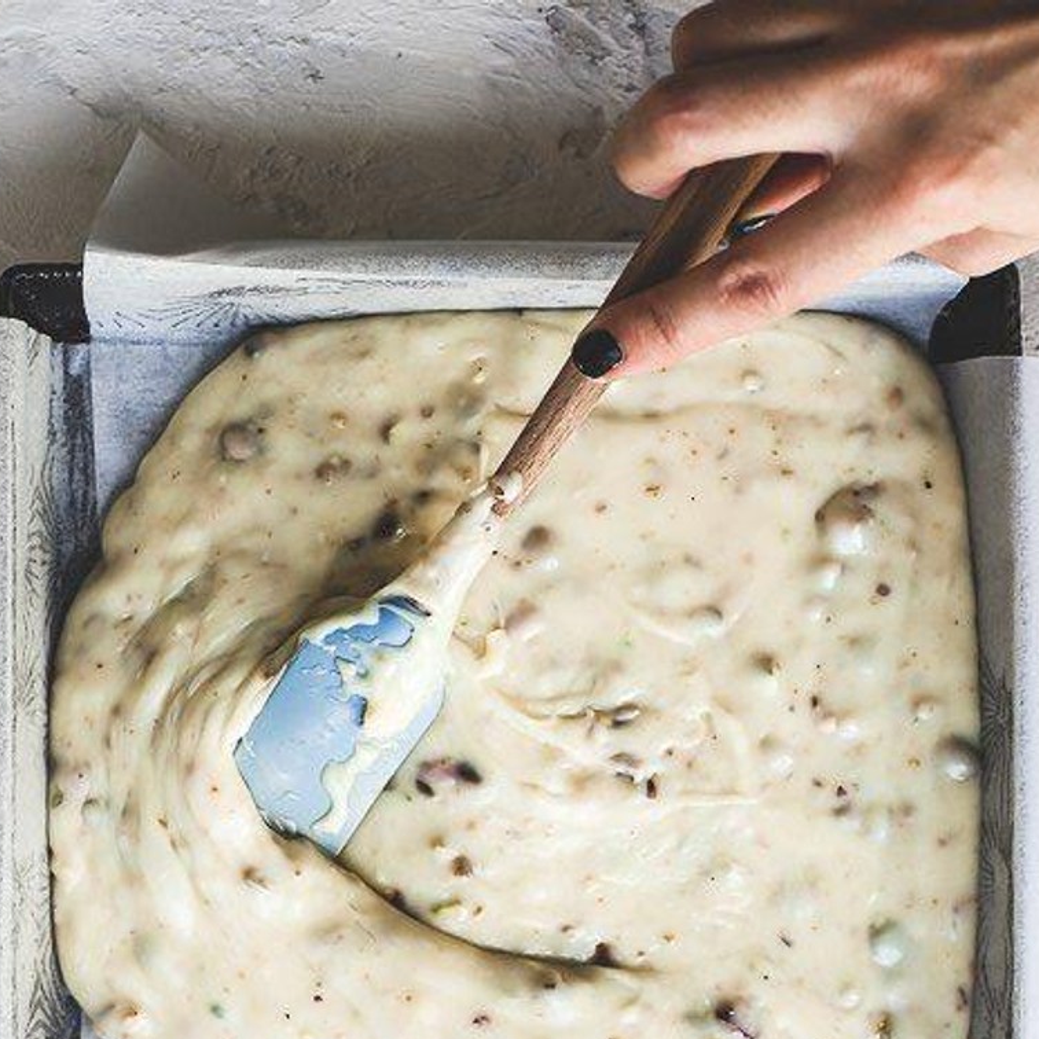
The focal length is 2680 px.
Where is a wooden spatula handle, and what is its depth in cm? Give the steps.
Pixel: (649, 268)
Edges: (509, 503), (749, 155)
Size in pixels = √((749 − 509)² + (503 − 155)²) = 423 px
True size ≈ 7.7 cm
Distance from the camera = focal length × true size ÷ size in pixels = 2680 × 7.7 ÷ 423 = 48.8 cm
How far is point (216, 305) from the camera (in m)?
0.57
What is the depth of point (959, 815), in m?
0.57
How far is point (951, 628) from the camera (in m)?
0.57
